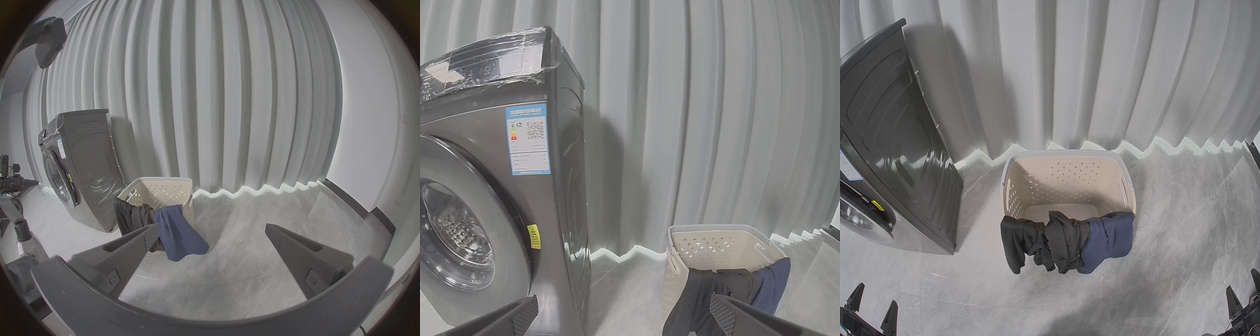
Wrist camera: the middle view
more remote of the point at (555, 316) and the point at (545, 188) ... point at (555, 316)
distance between the point at (694, 74) and the point at (654, 184) (cm) ... 56.8
front-most of the point at (704, 51), the point at (734, 170) ... point at (704, 51)
the point at (654, 184) z-depth (cm) ... 90.4
depth at the point at (694, 74) (cm) ... 83.4
